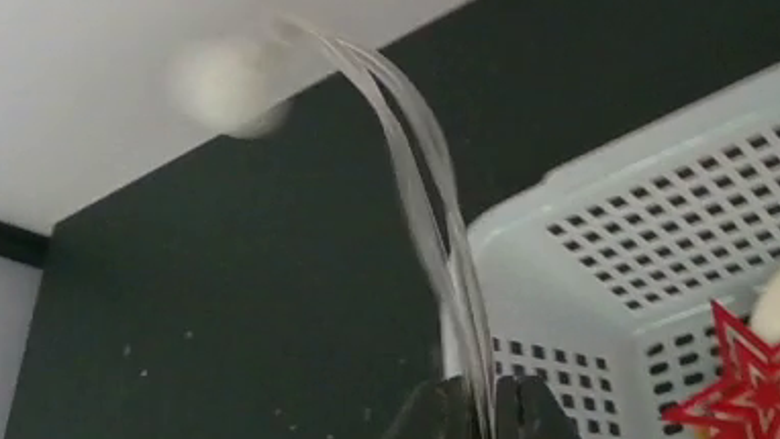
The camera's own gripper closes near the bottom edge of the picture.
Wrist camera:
how far r the fingers from the red star
Tell me briefly.
roughly 271mm

